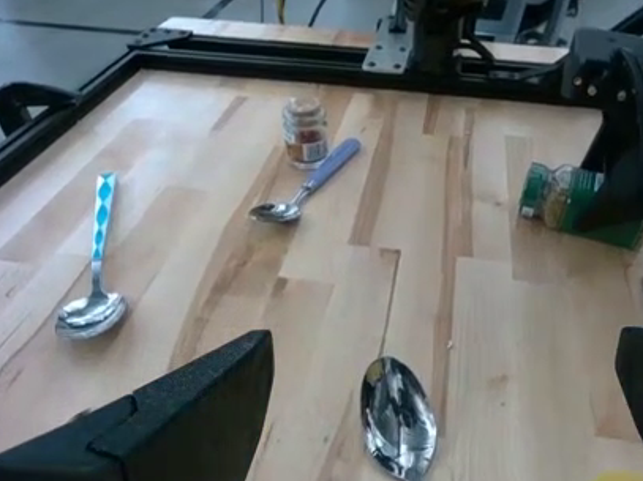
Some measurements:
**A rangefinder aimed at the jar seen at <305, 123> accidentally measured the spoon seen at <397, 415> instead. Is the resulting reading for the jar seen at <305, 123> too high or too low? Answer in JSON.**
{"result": "too low"}

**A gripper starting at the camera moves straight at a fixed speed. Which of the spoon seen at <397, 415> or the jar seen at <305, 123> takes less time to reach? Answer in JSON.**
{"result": "the spoon"}

